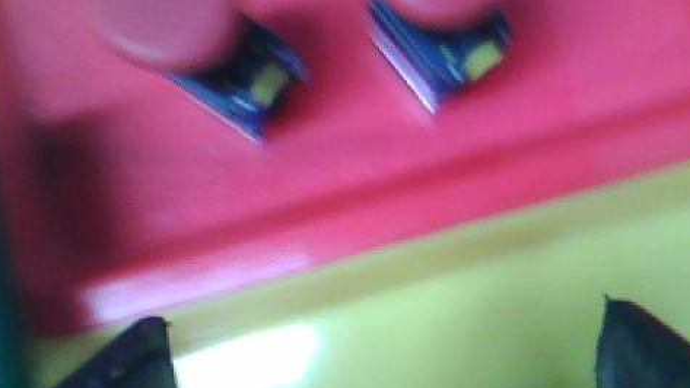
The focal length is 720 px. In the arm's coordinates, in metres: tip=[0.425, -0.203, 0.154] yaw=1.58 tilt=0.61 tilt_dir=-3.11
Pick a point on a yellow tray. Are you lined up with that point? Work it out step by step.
Yellow tray: at (352, 363)
Spot straight below the gripper: (402, 358)
Offset right in the picture ~ -0.017 m
Offset up in the picture ~ -0.001 m
Picture right, in the arm's axes = (cos(yaw), sin(yaw)) = (cos(1.58), sin(1.58)) = (-0.009, 1.000)
Picture up, in the arm's axes = (-sin(yaw), cos(yaw)) = (-1.000, -0.009)
Move = offset right * picture right + offset up * picture up = -0.017 * (-0.009, 1.000) + (-0.001) * (-1.000, -0.009) = (0.001, -0.017) m
Target = tip + move = (0.425, -0.203) + (0.001, -0.017) = (0.426, -0.220) m
Distance to move = sqrt(0.001**2 + (-0.017)**2) = 0.017 m
Lined up (within 0.02 m)? 0.017 < 0.02, so yes
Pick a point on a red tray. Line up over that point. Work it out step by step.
Red tray: at (680, 16)
Spot straight below the gripper: (402, 358)
Offset right in the picture ~ 0.102 m
Offset up in the picture ~ 0.117 m
Picture right, in the arm's axes = (cos(yaw), sin(yaw)) = (cos(1.58), sin(1.58)) = (-0.009, 1.000)
Picture up, in the arm's axes = (-sin(yaw), cos(yaw)) = (-1.000, -0.009)
Move = offset right * picture right + offset up * picture up = 0.102 * (-0.009, 1.000) + 0.117 * (-1.000, -0.009) = (-0.118, 0.101) m
Target = tip + move = (0.425, -0.203) + (-0.118, 0.101) = (0.307, -0.102) m
Distance to move = sqrt((-0.118)**2 + 0.101**2) = 0.155 m
Lined up to begin with (within 0.02 m)? 0.155 >= 0.02, so no
